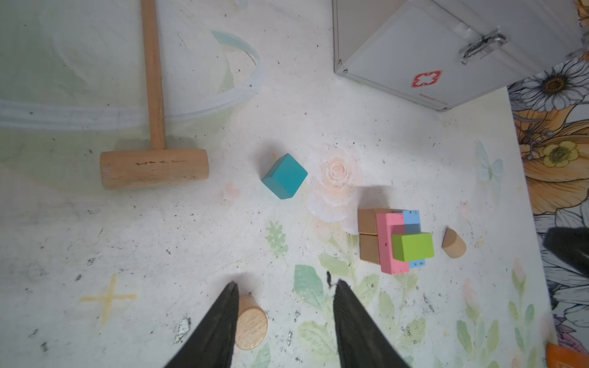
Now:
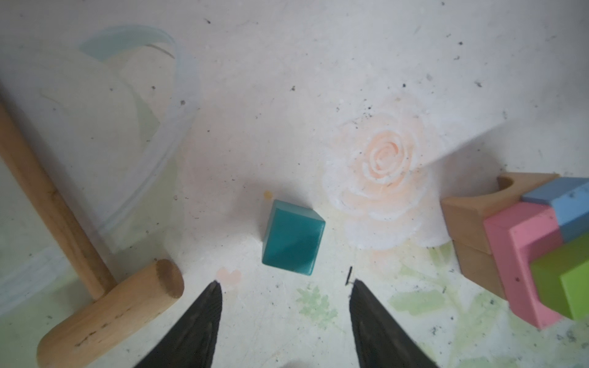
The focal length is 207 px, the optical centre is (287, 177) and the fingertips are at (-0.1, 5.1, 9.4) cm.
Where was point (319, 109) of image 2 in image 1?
[314, 129]
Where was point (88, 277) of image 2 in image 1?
[159, 133]
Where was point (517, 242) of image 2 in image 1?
[388, 222]
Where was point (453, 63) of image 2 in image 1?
[375, 146]
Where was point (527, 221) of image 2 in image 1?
[393, 214]
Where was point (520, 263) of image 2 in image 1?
[388, 233]
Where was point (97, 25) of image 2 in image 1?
[225, 28]
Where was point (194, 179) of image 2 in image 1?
[238, 124]
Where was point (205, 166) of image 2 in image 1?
[247, 121]
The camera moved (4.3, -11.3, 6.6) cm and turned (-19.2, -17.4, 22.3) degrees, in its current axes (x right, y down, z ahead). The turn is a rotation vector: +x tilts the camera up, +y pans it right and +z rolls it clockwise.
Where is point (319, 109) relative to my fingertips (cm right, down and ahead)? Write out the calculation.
Match in image 1: (314, 129)
Lens distortion: small
Corrected for the turn = (314, 129) rotated by (19.2, 17.4, -22.3) degrees = (350, 17)
Shift in y = 17 − 109 = -92 px
Pixels from centre = 17 − 177 = -160 px
Depth = (focal length × move down − pixels from centre × move ahead) ÷ shift = (207 × (-11.3) − (-160) × 6.6) ÷ (-92) = (-2339.1 − (-1056)) ÷ (-92) = -1283.1 ÷ (-92) = 13.9 cm
Right of the camera ≈ 2.2 cm
Down from the camera ≈ -4.3 cm
From the fingertips = (right, down, depth) − fingertips = (2.2, -4.3, 13.9) − (-0.1, 5.1, 9.4) = (2.3, -9.4, 4.5) cm
Would closing now pinch that exact spot? no
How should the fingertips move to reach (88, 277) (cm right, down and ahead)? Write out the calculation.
Match in image 1: (159, 133)
Lens distortion: small
Corrected for the turn = (159, 133) rotated by (19.2, 17.4, -22.3) degrees = (207, 106)
Shift in y = 106 − 277 = -171 px
Pixels from centre = 106 − 177 = -71 px
Depth = (focal length × move down − pixels from centre × move ahead) ÷ shift = (207 × (-11.3) − (-71) × 6.6) ÷ (-171) = (-2339.1 − (-468.6)) ÷ (-171) = -1870.5 ÷ (-171) = 10.9 cm
Right of the camera ≈ -10.5 cm
Down from the camera ≈ 4.9 cm
From the fingertips = (right, down, depth) − fingertips = (-10.5, 4.9, 10.9) − (-0.1, 5.1, 9.4) = (-10.4, -0.2, 1.5) cm
Would closing now pinch that exact spot? no
